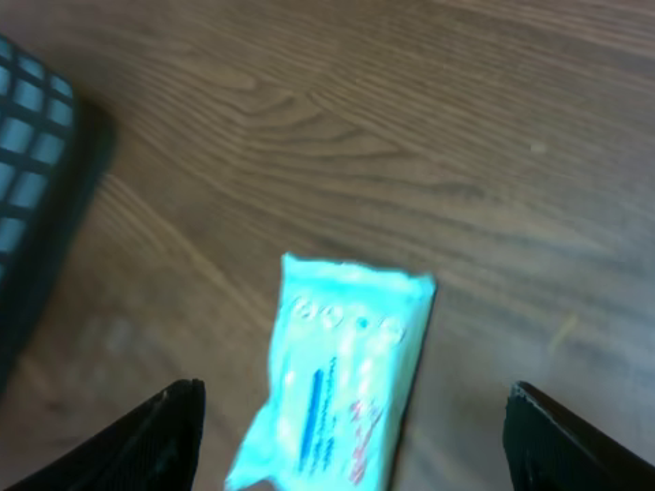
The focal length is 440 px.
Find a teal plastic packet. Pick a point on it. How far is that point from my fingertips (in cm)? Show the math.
Where the fingertips would meet: at (351, 405), depth ≈ 9.5 cm
Teal plastic packet: at (318, 445), depth ≈ 21.4 cm
Forward = object depth - fingertip depth = 21.4 - 9.5 = 11.9 cm
Right of the fingertips ≈ -1.6 cm
Down from the fingertips ≈ 6.3 cm
Distance = √(forward² + right² + down²) = √(11.9² + (-1.6)² + 6.3²) = 13.6 cm
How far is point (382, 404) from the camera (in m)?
0.208
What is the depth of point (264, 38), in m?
0.326
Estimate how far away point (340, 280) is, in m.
0.231
